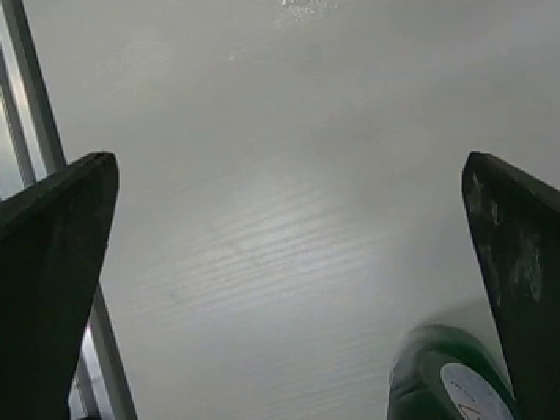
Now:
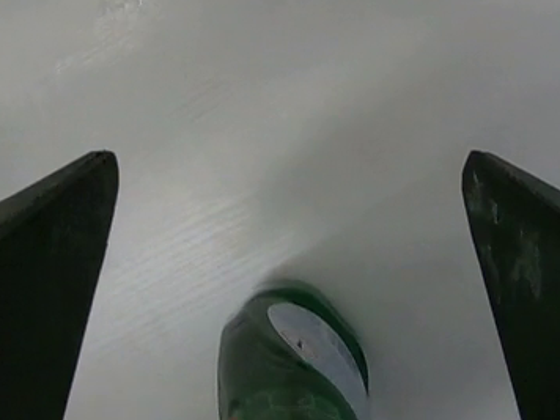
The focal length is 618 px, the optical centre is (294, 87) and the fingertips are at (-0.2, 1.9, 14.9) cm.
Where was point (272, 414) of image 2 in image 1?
out of view
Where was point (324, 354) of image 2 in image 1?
out of view
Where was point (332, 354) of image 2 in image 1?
out of view
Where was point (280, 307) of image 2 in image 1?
[453, 368]
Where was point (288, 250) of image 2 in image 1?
[450, 296]
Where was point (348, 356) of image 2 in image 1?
out of view
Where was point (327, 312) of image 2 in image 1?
[497, 378]
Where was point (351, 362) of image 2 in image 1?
out of view
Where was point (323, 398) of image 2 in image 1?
out of view
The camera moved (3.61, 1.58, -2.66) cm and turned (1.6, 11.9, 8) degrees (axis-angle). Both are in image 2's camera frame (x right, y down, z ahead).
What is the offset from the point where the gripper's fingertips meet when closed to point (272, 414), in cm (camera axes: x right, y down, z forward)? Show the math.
Match in image 1: out of view, so can't triangulate
Depth by eye ≈ 21.7 cm
Right of the camera = (x - centre x) · depth / focal length = (272 - 294) · 21.7 / 618 = -0.8 cm
Down from the camera = (y - centre y) · depth / focal length = (414 - 87) · 21.7 / 618 = 11.5 cm
Offset = (right, down, depth) - fingertips = (-0.8, 11.5, 21.7) - (-0.2, 1.9, 14.9) = (-0.6, 9.6, 6.8) cm
Between the fingers? no
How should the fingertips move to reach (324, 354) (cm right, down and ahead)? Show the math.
Match in image 1: out of view, so can't triangulate
Depth by eye ≈ 26.9 cm
Right of the camera = (x - centre x) · depth / focal length = (324 - 294) · 26.9 / 618 = 1.3 cm
Down from the camera = (y - centre y) · depth / focal length = (354 - 87) · 26.9 / 618 = 11.6 cm
Offset = (right, down, depth) - fingertips = (1.3, 11.6, 26.9) - (-0.2, 1.9, 14.9) = (1.5, 9.7, 12.0) cm
Between the fingers? no
